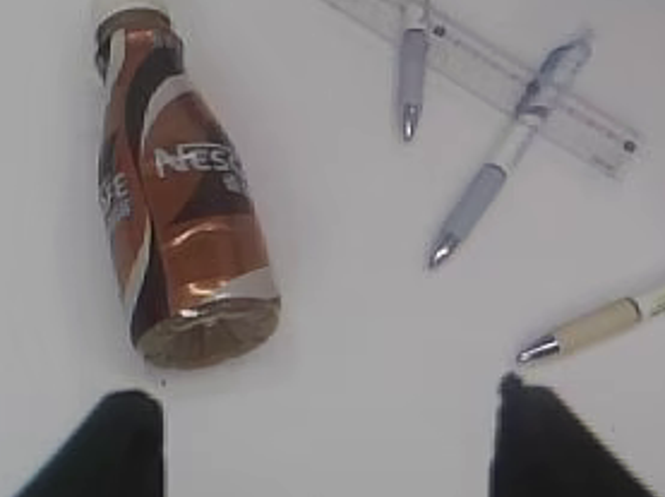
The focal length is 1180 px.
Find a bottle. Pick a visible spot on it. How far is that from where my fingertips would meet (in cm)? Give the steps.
Where the fingertips would meet: at (331, 472), depth ≈ 12.0 cm
Bottle: at (188, 243), depth ≈ 42.6 cm
Forward = object depth - fingertip depth = 42.6 - 12.0 = 30.6 cm
Right of the fingertips ≈ -4.6 cm
Down from the fingertips ≈ -0.2 cm
Distance = sqrt(forward^2 + right^2 + down^2) = sqrt(30.6^2 + (-4.6)^2 + (-0.2)^2) = 30.9 cm
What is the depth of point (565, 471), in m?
0.099
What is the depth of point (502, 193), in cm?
51.7
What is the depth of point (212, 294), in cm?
41.9
